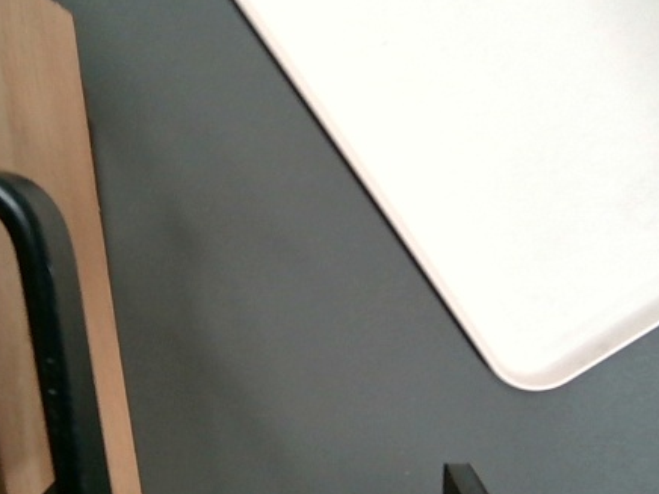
(1) What distance is the tray @ (522,109) from the camera at (centimetres)? Tell me briefly.
Solution: Around 37.7 centimeters.
(2) Answer this for the image: the spot at pixel (3,144) closer to the camera than the thin black handle @ (55,366)?
Solution: No
(3) When you look at this photo, can you tell me which of the two, the spot at pixel (58,493) or the spot at pixel (526,466), is positioned farther away from the camera that took it? Tell me briefly.
Solution: The spot at pixel (526,466) sits farther back.
(4) Is it the case that the spot at pixel (100,491) is closer to the camera than the spot at pixel (621,98)?
Solution: Yes
(5) Compute the norm of the vector from the thin black handle @ (55,366) to the tray @ (522,109). Report lengths in centimetres. Tell me briefly.
Solution: That's roughly 33.6 centimeters.
